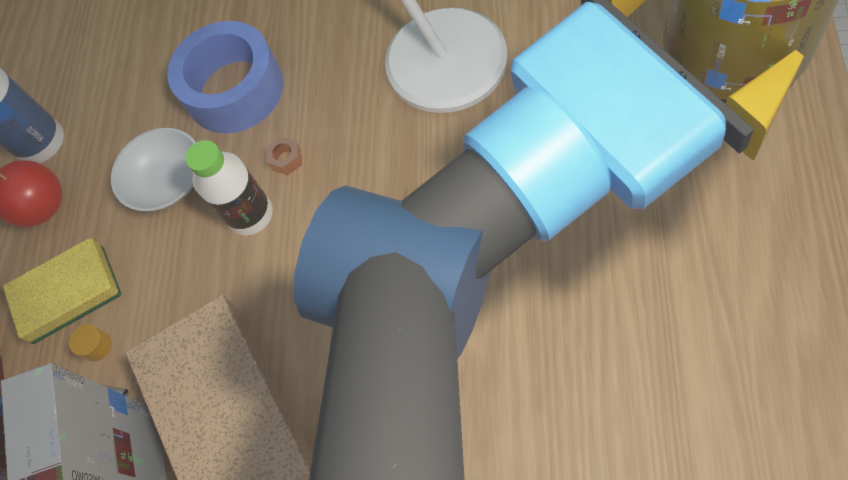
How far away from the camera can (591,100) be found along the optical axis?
0.397 m

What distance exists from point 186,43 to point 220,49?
0.036 metres

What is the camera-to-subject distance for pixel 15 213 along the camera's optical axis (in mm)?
765

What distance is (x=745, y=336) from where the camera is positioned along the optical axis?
0.656m

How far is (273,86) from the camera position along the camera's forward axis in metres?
0.811

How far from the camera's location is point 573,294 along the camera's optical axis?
2.275 feet

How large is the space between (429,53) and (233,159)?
9.40 inches

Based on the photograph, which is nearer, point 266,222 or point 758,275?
point 758,275

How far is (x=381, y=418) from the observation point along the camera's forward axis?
0.279 meters

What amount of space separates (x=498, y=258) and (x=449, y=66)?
0.438m

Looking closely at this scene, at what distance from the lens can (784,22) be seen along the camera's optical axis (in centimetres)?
36.9

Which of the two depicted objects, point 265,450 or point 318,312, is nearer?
point 318,312

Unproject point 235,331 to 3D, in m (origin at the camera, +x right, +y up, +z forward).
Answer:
(-0.166, -0.081, 0.682)

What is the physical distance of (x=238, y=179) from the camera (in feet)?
2.286

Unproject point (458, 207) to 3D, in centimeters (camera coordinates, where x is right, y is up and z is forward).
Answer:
(1.7, 1.6, 38.2)

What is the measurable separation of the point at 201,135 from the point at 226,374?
28.6cm

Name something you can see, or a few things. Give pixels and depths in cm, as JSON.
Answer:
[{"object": "bottle", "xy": [229, 188], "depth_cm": 69.3}, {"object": "cylinder", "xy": [90, 342], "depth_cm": 72.1}]

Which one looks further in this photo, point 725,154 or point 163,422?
point 725,154
